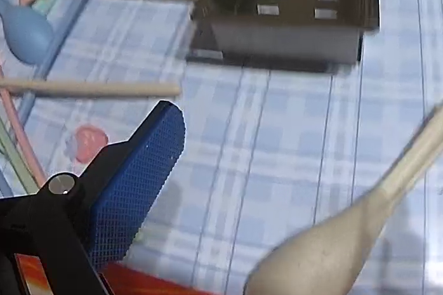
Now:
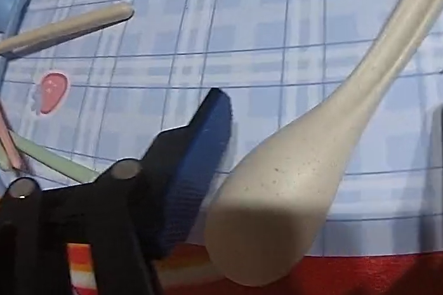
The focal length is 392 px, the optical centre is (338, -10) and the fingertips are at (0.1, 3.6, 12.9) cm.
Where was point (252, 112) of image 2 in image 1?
[294, 202]
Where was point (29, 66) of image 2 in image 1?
[63, 111]
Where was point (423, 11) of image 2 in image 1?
[435, 145]
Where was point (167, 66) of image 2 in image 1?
[216, 151]
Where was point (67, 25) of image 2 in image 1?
[113, 88]
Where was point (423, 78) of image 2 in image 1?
[427, 194]
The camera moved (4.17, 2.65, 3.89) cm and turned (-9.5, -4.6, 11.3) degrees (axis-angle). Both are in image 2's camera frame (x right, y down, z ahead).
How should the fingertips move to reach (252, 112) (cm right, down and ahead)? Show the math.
In image 1: (294, 202)
Lens distortion: noticeable, but triangulation still works here
Corrected for the turn = (294, 202) rotated by (9.5, 4.6, -11.3) degrees = (361, 125)
Disparity in x = 361 − 252 = 109 px
Pixels from centre = 361 − 338 = 23 px
Depth = (focal length × move right − pixels from centre × move ahead) ÷ disparity = (392 × 4.17 − 23 × 3.89) ÷ 109 = (1634.64 − 89.47) ÷ 109 = 1545.17 ÷ 109 = 14.2 cm
Right of the camera ≈ -3.3 cm
Down from the camera ≈ 4.7 cm
Offset = (right, down, depth) − fingertips = (-3.3, 4.7, 14.2) − (0.1, 3.6, 12.9) = (-3.4, 1.1, 1.3) cm
If I closed now, would that point be between the fingertips? maybe
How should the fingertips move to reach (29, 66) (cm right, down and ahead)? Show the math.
In image 1: (63, 111)
Lens distortion: too large to triangulate
Estimated depth ≈ 17.1 cm
Right of the camera ≈ -17.9 cm
Down from the camera ≈ 4.5 cm
Offset = (right, down, depth) − fingertips = (-17.9, 4.5, 17.1) − (0.1, 3.6, 12.9) = (-18.0, 0.9, 4.2) cm
If I closed now, would that point be between the fingertips? no
